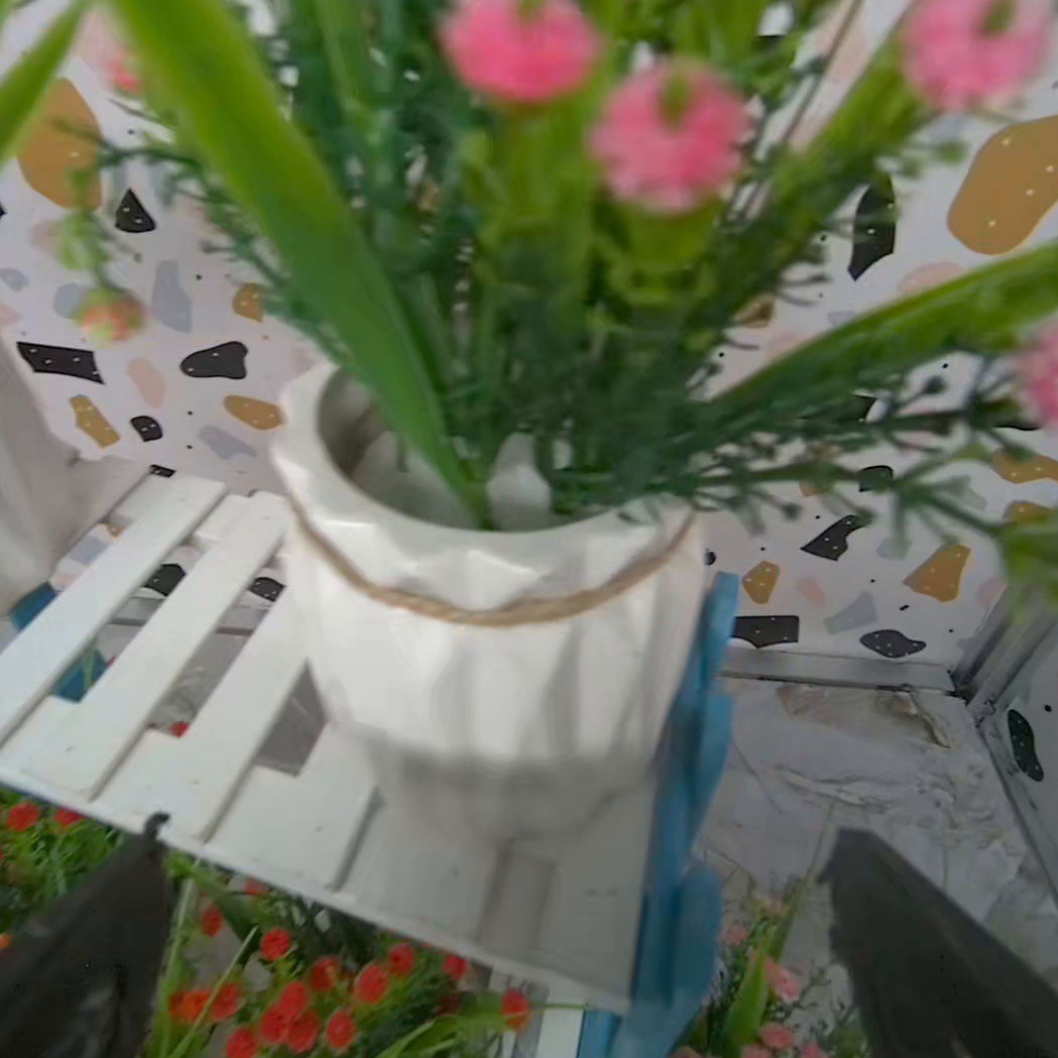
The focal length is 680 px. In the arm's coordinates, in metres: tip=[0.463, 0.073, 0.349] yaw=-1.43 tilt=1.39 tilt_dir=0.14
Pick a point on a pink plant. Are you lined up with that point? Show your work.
Pink plant: at (983, 18)
Spot straight below the gripper: (508, 1017)
Offset right in the image ≈ 0.036 m
Offset up in the image ≈ 0.014 m
Image right, in the arm's axes = (cos(yaw), sin(yaw)) = (cos(-1.43), sin(-1.43)) = (0.140, -0.990)
Image up, in the arm's axes = (-sin(yaw), cos(yaw)) = (0.990, 0.140)
Move = offset right × image right + offset up × image up = 0.036 × (0.140, -0.990) + 0.014 × (0.990, 0.140) = (0.019, -0.034) m
New position = tip + move = (0.463, 0.073) + (0.019, -0.034) = (0.482, 0.039) m
Distance to move = √(0.019² + (-0.034)²) = 0.039 m
Lined up (within 0.02 m)? 0.039 ≥ 0.02, so no
